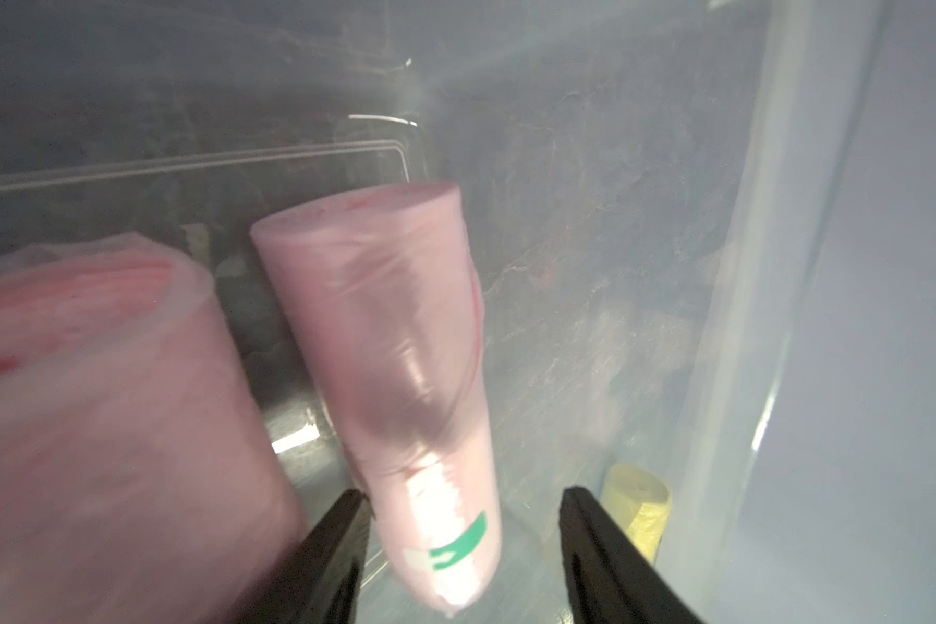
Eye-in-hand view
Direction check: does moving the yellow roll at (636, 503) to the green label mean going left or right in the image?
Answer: Left
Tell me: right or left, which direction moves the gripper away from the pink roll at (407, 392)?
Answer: Right
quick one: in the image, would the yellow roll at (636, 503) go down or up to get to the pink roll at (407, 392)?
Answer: Up
